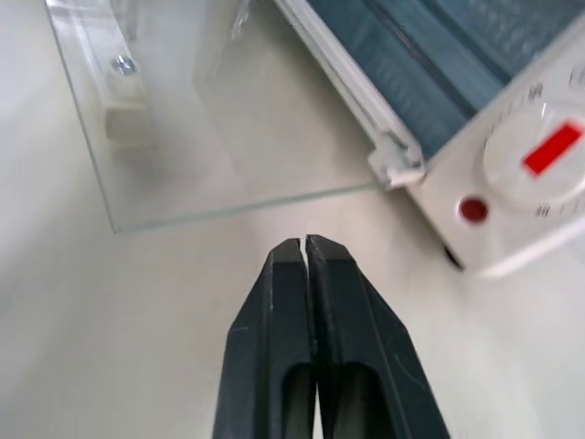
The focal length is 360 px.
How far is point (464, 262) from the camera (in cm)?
18.6
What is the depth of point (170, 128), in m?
0.195
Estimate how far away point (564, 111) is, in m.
0.141
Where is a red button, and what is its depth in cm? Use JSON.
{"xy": [473, 209], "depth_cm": 17.4}
